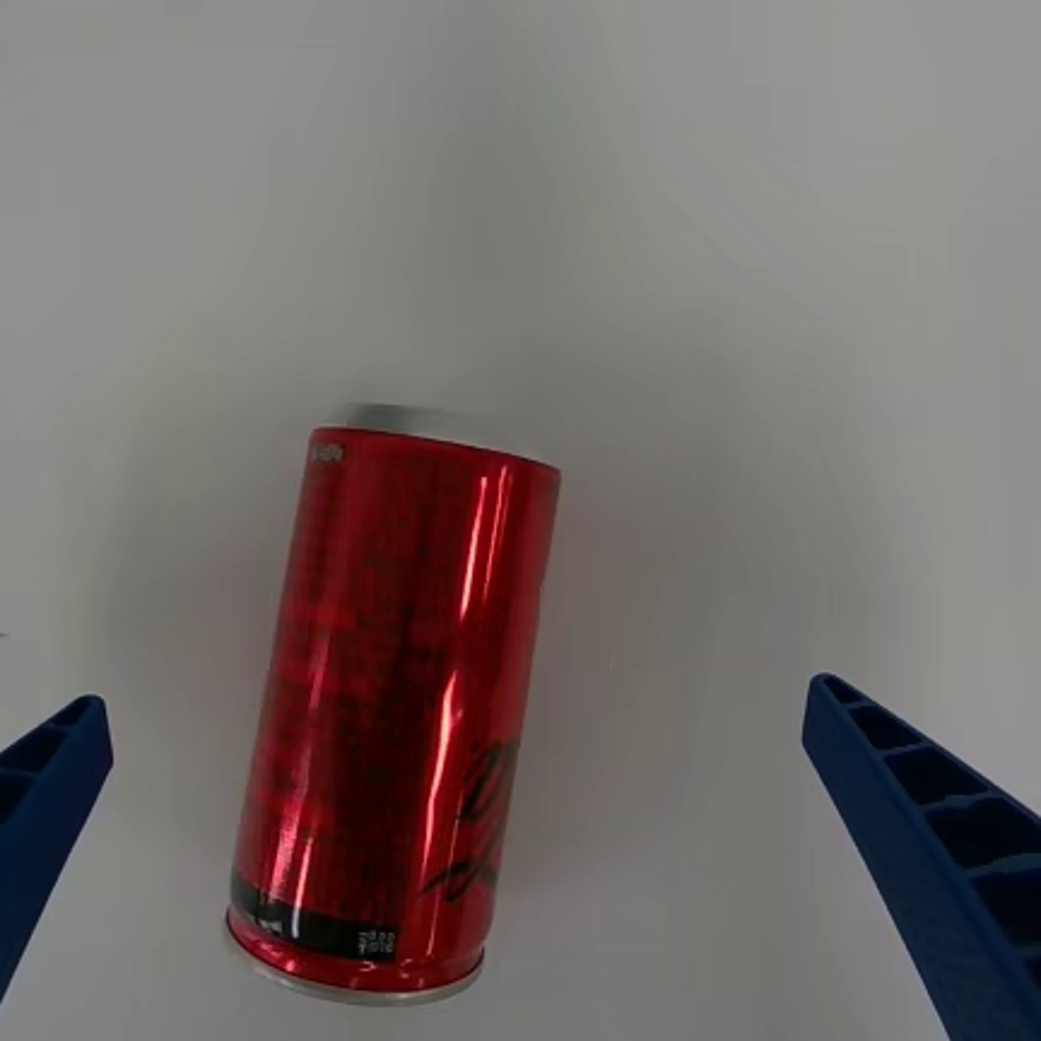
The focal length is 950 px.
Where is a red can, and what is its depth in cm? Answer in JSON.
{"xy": [393, 704], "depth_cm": 16.7}
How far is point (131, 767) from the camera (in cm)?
21.8
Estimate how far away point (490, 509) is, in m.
0.173
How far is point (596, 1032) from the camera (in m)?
0.208
